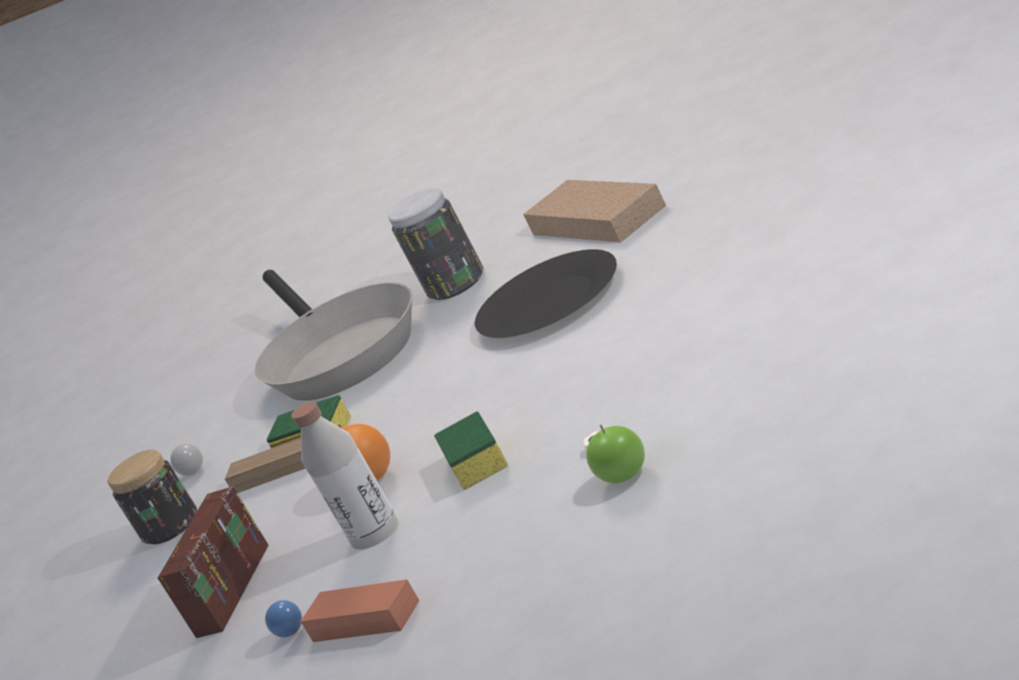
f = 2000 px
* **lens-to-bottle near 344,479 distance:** 2.20 meters
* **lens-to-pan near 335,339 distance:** 2.80 meters
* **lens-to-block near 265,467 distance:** 2.49 meters
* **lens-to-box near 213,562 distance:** 2.24 meters
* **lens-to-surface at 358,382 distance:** 2.64 meters
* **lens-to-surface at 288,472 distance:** 2.49 meters
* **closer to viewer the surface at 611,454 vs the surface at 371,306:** the surface at 611,454
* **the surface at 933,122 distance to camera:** 2.54 meters
